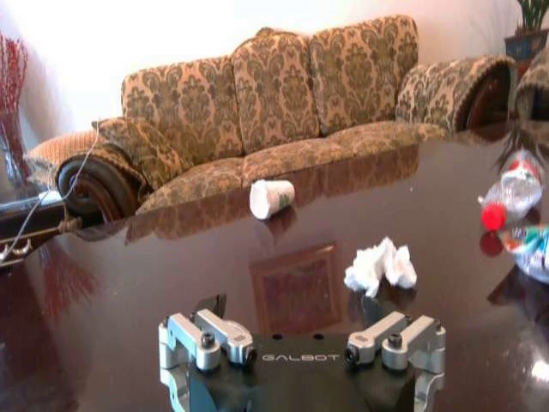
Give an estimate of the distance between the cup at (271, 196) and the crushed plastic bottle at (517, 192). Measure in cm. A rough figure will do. 45 cm
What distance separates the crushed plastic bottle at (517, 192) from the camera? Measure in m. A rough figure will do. 0.45 m
